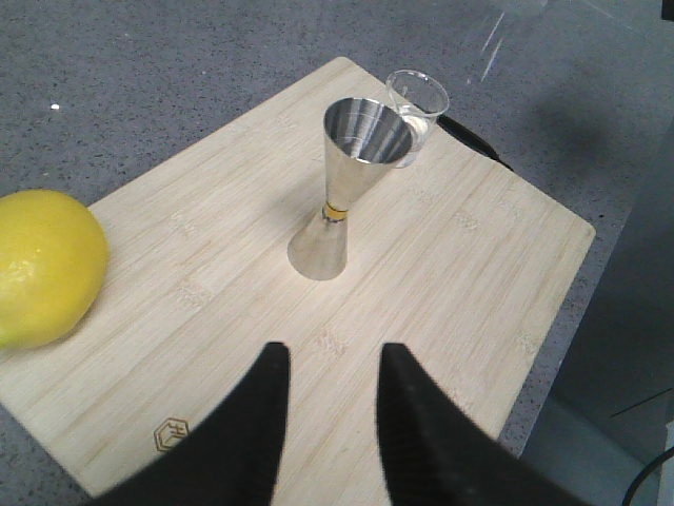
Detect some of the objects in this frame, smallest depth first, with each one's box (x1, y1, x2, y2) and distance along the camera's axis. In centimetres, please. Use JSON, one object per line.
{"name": "yellow round object", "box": [0, 190, 108, 348], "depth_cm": 23.2}
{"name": "silver metal jigger", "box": [288, 98, 412, 280], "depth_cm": 29.1}
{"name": "wooden cutting board", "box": [0, 58, 594, 506], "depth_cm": 38.7}

